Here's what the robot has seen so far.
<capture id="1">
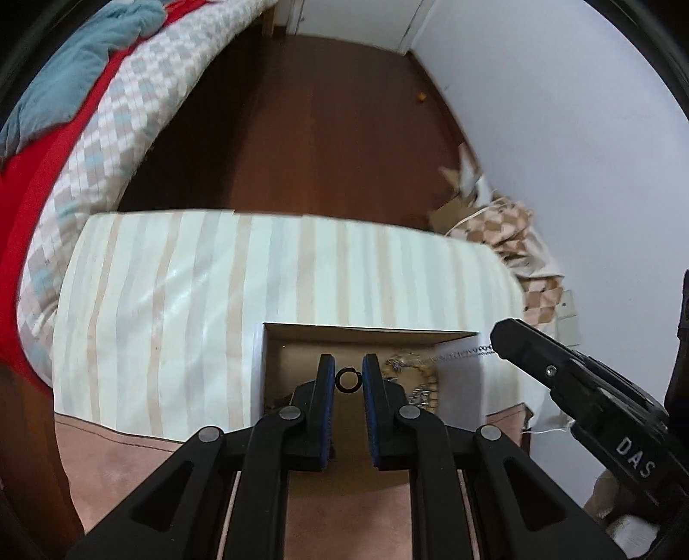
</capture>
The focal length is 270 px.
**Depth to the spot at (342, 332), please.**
0.188 meters

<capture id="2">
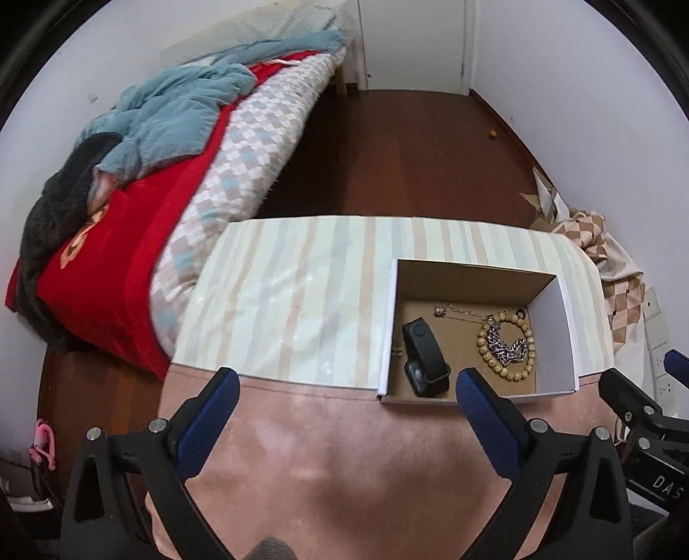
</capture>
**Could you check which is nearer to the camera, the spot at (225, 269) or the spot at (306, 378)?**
the spot at (306, 378)

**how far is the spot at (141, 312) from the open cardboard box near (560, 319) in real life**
0.505 meters

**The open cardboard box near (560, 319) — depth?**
0.194 meters

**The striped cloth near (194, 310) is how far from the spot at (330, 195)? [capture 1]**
0.703 meters

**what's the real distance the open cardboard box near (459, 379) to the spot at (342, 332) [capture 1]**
0.122 meters

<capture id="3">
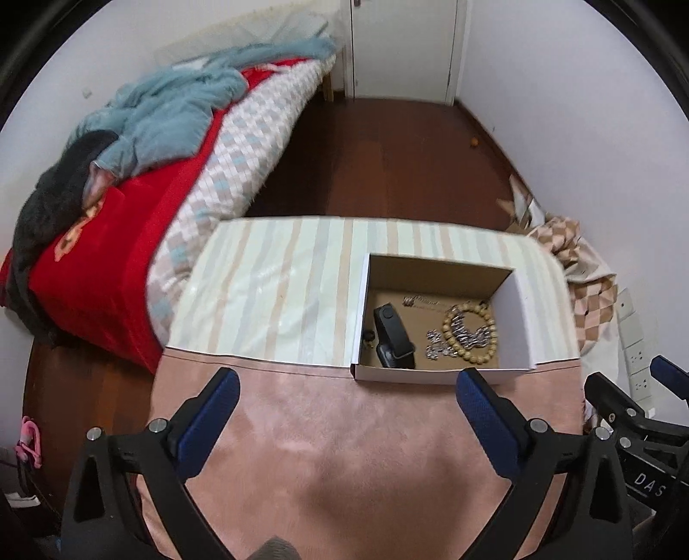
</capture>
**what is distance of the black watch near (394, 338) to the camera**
0.249 meters

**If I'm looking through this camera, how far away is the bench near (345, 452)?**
0.239 meters

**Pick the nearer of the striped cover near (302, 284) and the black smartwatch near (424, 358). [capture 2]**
the black smartwatch

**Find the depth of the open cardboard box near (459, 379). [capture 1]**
0.219 meters

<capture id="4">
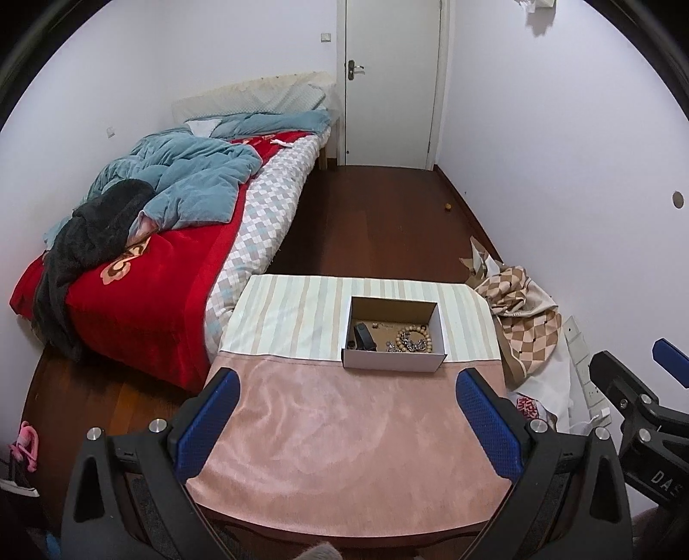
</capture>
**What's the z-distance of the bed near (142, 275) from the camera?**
0.562 meters

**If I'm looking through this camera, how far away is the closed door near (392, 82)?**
1.700 meters

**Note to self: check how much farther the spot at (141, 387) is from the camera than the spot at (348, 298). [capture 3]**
0.336 meters

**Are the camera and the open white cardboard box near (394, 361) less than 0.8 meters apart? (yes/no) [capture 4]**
yes

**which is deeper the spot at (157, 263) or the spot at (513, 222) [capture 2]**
the spot at (513, 222)

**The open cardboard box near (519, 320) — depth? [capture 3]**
0.241 meters

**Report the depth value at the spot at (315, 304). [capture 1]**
0.247 meters

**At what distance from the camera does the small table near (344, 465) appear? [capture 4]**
0.358 meters

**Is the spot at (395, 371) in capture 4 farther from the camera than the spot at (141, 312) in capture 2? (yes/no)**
yes

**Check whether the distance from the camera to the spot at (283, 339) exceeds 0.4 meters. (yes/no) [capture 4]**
yes

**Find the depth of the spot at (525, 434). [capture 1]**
0.698 meters

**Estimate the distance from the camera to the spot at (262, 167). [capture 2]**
0.468 meters

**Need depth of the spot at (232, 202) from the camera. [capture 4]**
0.771 meters

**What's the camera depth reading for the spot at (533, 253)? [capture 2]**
0.300 meters

